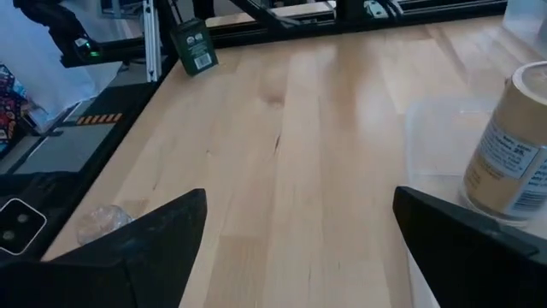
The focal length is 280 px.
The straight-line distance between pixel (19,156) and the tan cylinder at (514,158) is 257 cm.
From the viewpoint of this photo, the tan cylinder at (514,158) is 18 cm away.
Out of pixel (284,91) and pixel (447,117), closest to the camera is pixel (447,117).
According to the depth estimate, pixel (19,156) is 190 cm from the camera.
